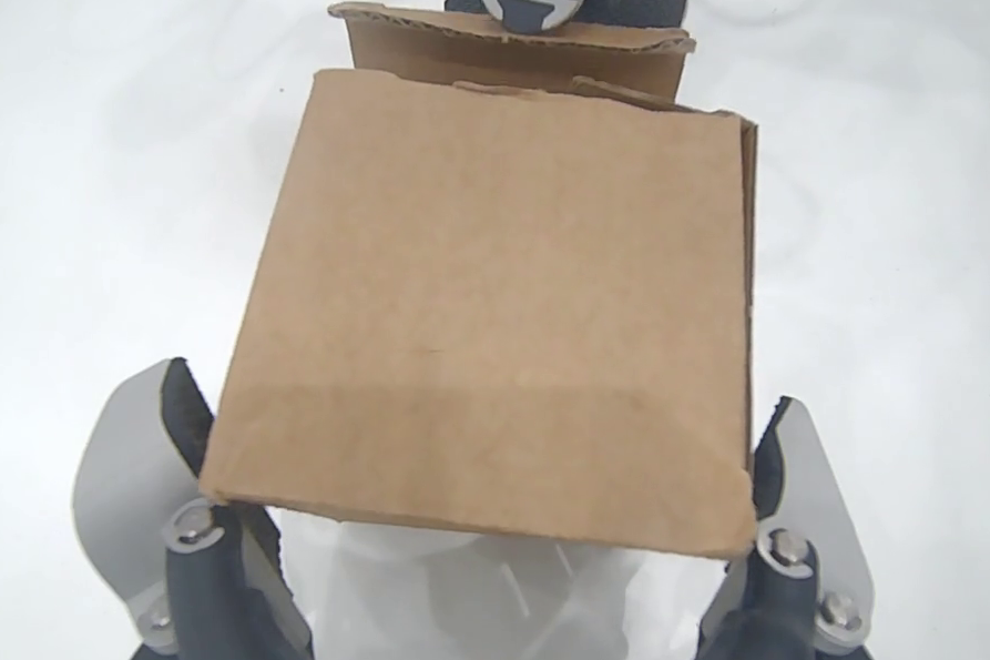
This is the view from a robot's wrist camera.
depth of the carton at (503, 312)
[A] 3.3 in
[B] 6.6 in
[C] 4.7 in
[A]
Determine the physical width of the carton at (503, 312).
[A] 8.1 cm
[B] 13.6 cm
[A]
